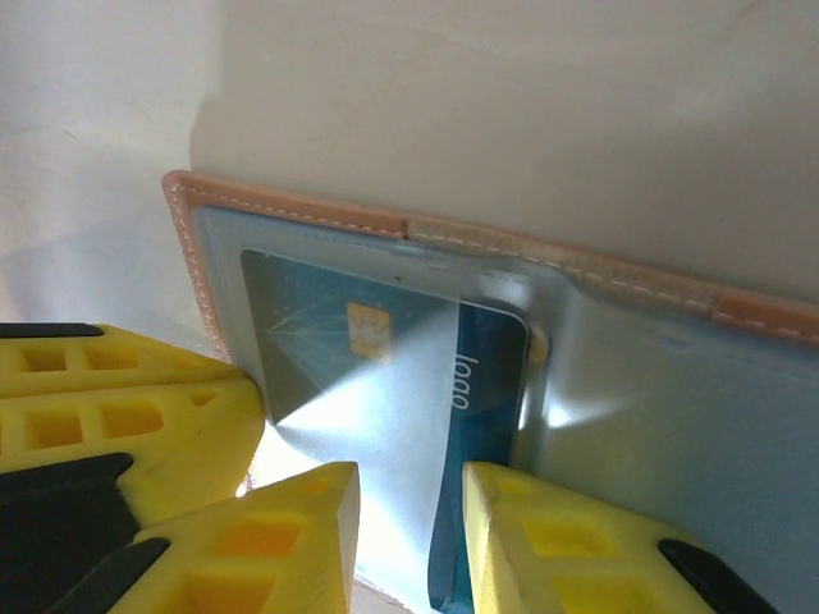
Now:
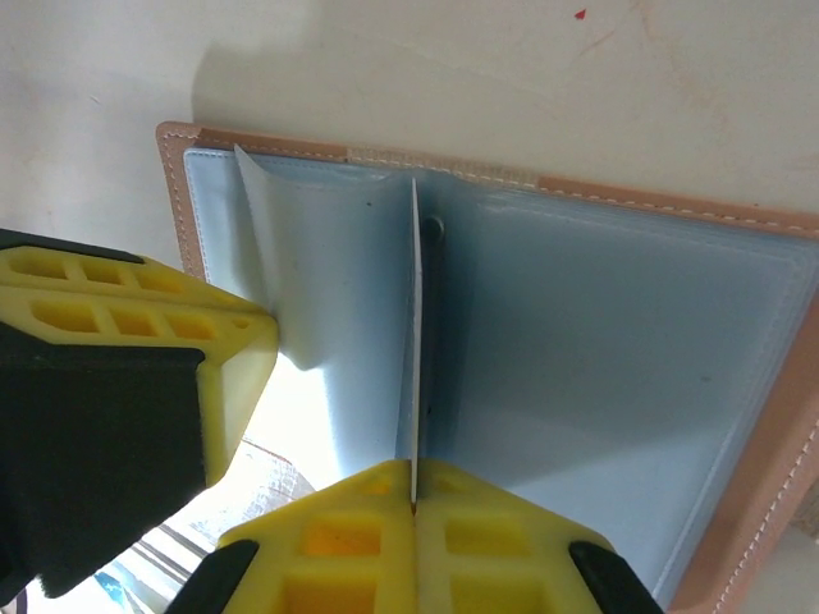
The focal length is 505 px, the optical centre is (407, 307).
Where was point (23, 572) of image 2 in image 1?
moved
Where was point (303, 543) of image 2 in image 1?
on the gripper
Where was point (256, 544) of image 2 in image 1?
on the gripper
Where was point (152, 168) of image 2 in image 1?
[159, 215]
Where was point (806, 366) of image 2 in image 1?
out of view
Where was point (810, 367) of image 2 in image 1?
out of view
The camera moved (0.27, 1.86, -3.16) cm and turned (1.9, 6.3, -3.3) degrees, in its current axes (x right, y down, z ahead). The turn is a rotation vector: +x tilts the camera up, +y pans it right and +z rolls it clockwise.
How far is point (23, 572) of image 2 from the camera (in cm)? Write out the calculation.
Same point in image 1: it moved, so can't triangulate
Depth ≈ 9.2 cm
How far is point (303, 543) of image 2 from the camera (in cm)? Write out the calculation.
Same point in image 1: it moves with the camera, so can't triangulate
Depth ≈ 6.7 cm
